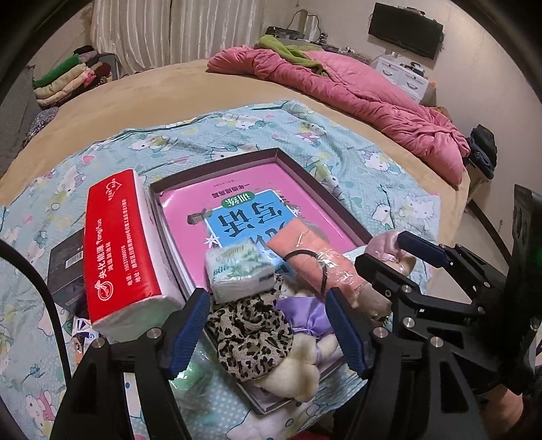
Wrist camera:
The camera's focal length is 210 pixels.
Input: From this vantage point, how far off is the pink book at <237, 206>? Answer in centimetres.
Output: 28.6
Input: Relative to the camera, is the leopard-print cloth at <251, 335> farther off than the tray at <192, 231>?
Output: No.
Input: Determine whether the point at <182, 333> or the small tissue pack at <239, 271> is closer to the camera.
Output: point at <182, 333>
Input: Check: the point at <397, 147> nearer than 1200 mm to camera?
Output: Yes.
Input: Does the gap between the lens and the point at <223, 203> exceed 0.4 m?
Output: No.
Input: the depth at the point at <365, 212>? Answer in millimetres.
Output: 318
